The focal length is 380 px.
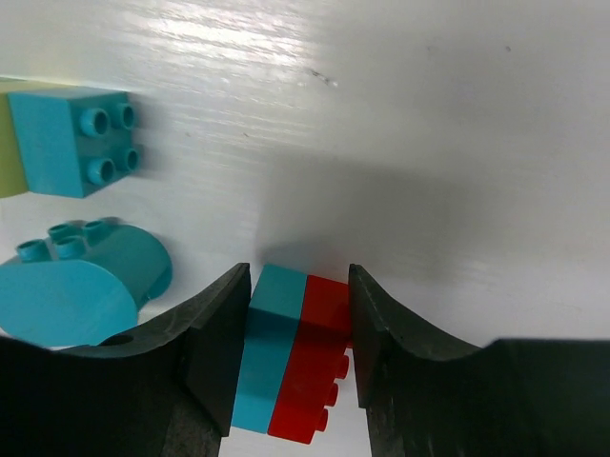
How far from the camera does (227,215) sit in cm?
15.1

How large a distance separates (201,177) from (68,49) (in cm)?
6.3

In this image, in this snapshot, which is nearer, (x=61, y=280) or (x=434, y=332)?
(x=434, y=332)

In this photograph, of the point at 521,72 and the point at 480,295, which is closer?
the point at 521,72

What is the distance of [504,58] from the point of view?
121 millimetres

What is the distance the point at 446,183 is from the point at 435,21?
54mm

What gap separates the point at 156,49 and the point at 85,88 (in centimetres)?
3.0

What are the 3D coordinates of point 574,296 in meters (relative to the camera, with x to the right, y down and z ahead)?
(0.107, 0.029, 0.152)

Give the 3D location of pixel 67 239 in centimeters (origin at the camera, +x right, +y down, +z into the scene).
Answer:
(-9.1, 0.5, 13.6)

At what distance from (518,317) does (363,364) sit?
0.301 feet

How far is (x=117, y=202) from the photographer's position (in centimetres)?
15.3

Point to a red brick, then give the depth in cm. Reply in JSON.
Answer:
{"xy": [315, 366], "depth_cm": 13.7}

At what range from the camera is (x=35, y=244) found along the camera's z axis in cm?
13.7

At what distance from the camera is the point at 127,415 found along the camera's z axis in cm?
5.8

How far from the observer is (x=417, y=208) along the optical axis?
14.3 centimetres

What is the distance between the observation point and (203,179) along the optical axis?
14.6cm

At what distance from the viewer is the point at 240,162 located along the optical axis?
14.2cm

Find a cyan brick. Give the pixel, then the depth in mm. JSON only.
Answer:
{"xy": [272, 344], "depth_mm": 135}

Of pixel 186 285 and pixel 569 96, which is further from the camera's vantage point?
pixel 186 285
